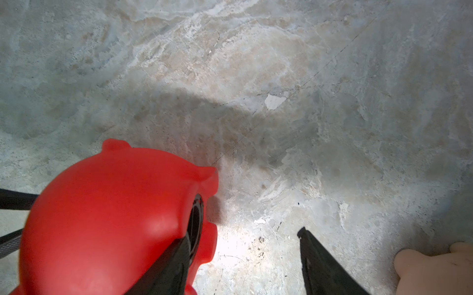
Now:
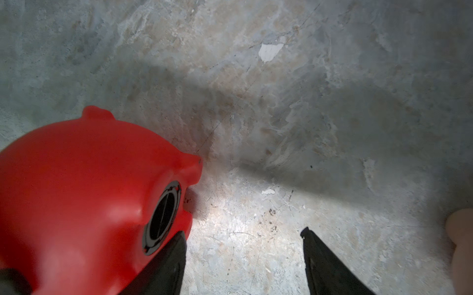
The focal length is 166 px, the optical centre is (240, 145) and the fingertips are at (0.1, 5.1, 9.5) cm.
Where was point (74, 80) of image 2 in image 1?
[77, 89]
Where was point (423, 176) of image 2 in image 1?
[382, 220]
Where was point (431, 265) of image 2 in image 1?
[381, 292]
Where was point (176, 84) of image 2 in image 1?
[185, 113]
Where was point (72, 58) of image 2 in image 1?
[78, 67]
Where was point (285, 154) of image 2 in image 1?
[278, 190]
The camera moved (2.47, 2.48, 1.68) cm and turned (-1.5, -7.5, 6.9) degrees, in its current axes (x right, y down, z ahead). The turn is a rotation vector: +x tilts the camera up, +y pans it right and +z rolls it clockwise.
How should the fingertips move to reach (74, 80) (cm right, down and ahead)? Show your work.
Same point in image 1: (77, 89)
Lens distortion: small
Without the rotation = (77, 89) rotated by (1.5, 7.5, -6.9) degrees = (109, 107)
Disparity in x = 109 − 74 = 35 px
Pixels from centre = 109 − 240 = -131 px
Depth = (focal length × move right − pixels from centre × move ahead) / disparity = (166 × 2.47 − (-131) × 1.68) / 35 = (410.02 − (-220.08)) / 35 = 630.1 / 35 = 18.0 cm
Right of the camera ≈ -18.0 cm
Down from the camera ≈ -6.7 cm
From the fingertips = (right, down, depth) − fingertips = (-18.0, -6.7, 18.0) − (0.1, 5.1, 9.5) = (-18.1, -11.8, 8.5) cm
Is that point where the fingertips would close? no
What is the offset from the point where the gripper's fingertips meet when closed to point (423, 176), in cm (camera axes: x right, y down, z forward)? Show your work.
Same point in image 1: (382, 220)
Lens distortion: small, but non-square pixels can throw off triangulation
Estimated depth ≈ 12.8 cm
Right of the camera ≈ 14.1 cm
Down from the camera ≈ 2.2 cm
From the fingertips = (right, down, depth) − fingertips = (14.1, 2.2, 12.8) − (0.1, 5.1, 9.5) = (14.0, -2.9, 3.3) cm
Is that point where the fingertips would close? no
